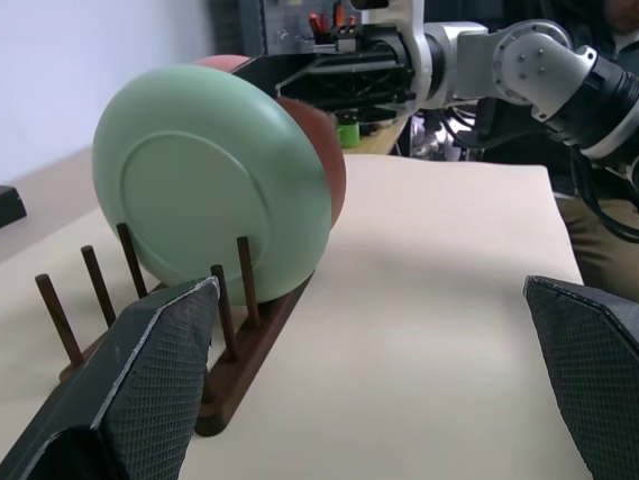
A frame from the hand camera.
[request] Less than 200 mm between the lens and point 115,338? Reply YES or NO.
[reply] YES
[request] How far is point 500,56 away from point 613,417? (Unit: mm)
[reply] 300 mm
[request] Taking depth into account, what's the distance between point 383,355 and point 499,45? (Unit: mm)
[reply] 235 mm
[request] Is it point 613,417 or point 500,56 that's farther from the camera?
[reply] point 500,56
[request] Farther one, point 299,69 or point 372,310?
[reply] point 372,310
